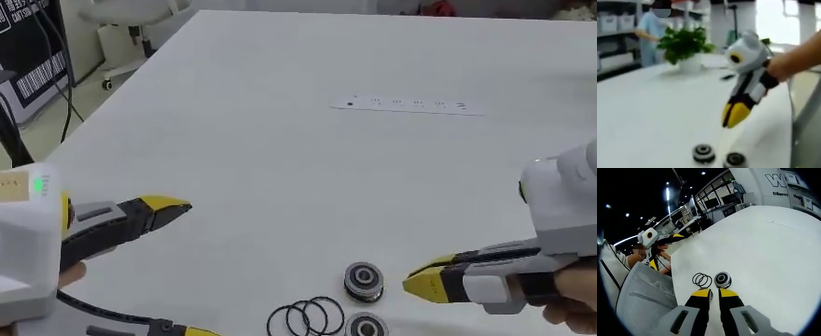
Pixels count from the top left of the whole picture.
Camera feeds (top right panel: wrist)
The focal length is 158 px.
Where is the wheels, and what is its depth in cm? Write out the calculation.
Location: (703, 154)
Edges: (692, 153), (714, 153)
Size in the image = 714 - 692 = 22 px
True size ≈ 4.0 cm
Distance from the camera = focal length × true size / size in the image = 158 × 4.0 / 22 = 28.7 cm
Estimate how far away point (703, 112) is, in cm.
46.9
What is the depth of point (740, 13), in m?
4.648
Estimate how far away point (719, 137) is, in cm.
34.6
